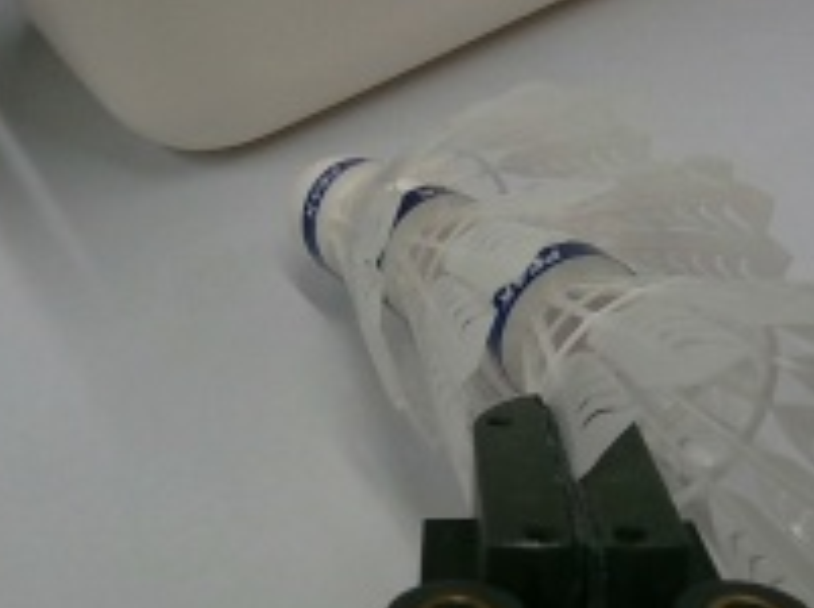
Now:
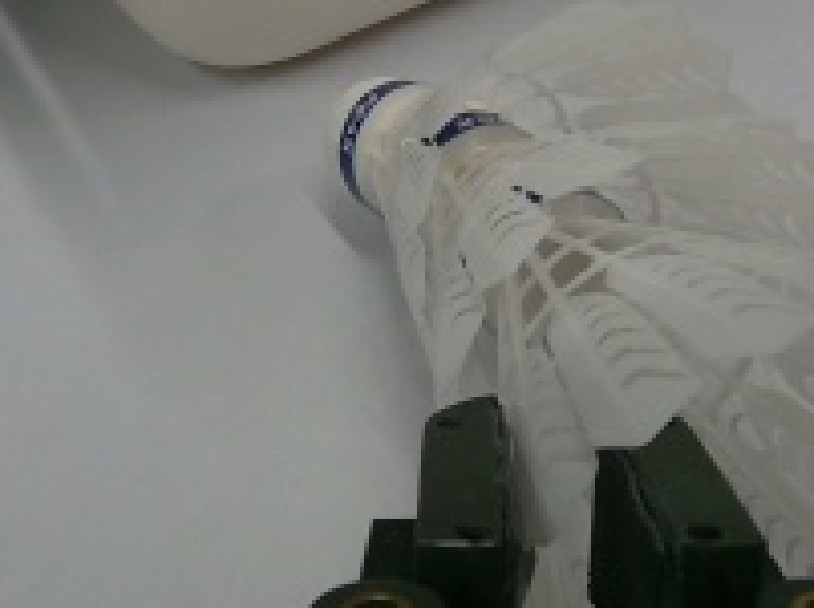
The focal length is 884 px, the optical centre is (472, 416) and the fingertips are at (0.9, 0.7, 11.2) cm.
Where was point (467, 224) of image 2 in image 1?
[433, 277]
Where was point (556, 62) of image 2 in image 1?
[499, 141]
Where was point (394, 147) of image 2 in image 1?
[356, 214]
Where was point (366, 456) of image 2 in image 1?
[336, 503]
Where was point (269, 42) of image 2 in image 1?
[235, 126]
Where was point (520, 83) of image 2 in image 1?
[468, 159]
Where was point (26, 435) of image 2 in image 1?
[15, 491]
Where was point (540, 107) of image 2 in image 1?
[485, 180]
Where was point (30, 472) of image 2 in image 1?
[19, 525]
